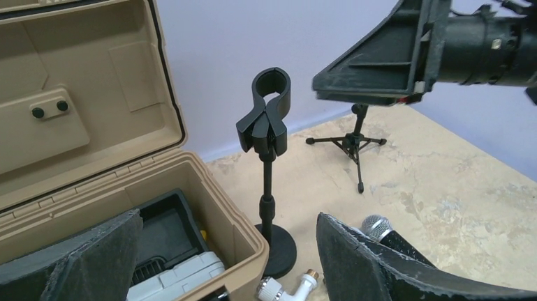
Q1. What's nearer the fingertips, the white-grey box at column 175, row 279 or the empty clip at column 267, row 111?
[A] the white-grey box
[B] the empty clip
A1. [B]

